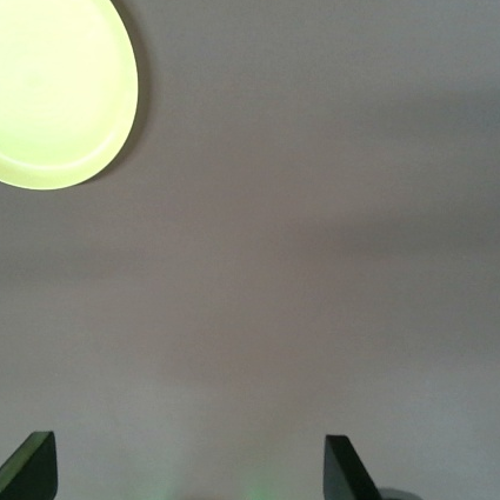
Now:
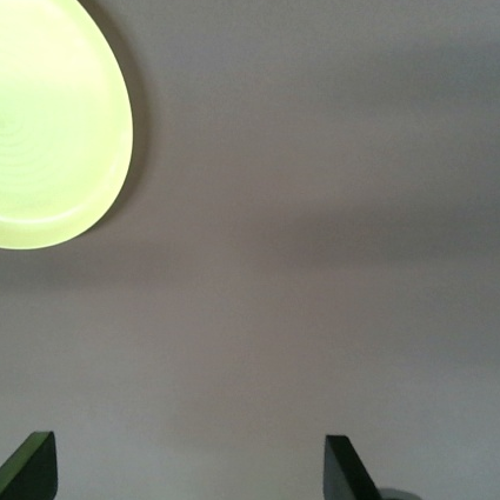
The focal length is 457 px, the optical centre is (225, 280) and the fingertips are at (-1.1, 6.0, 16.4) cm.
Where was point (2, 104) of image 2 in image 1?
[34, 71]
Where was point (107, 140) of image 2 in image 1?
[115, 109]
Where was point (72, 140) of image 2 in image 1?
[87, 108]
